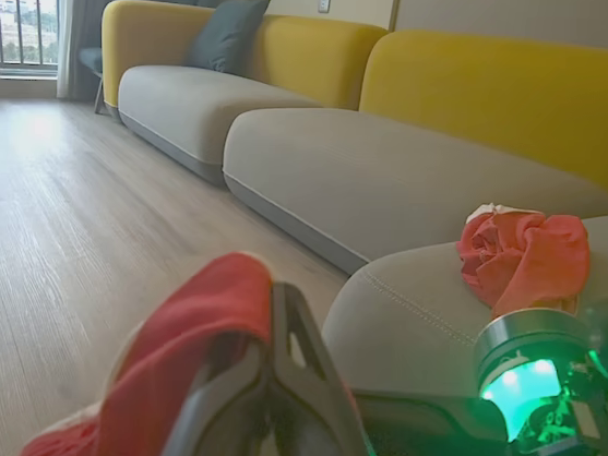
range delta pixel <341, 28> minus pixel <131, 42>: -0.61 m
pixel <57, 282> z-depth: 1.29 m
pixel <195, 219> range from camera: 1.77 m
